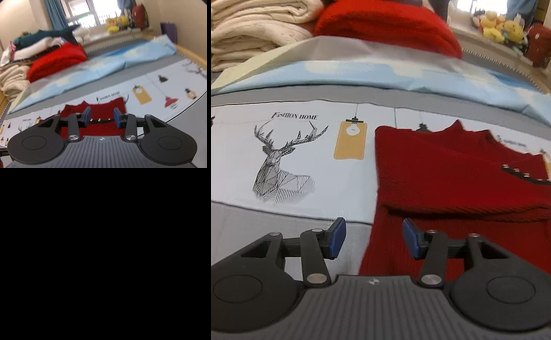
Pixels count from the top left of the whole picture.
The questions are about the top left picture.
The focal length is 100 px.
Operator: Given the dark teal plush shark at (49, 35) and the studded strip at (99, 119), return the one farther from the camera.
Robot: dark teal plush shark
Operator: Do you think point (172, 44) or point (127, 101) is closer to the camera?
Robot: point (127, 101)
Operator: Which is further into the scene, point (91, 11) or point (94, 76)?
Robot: point (91, 11)
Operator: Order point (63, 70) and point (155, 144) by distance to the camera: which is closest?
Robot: point (155, 144)
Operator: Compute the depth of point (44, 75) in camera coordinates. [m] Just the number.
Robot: 0.734
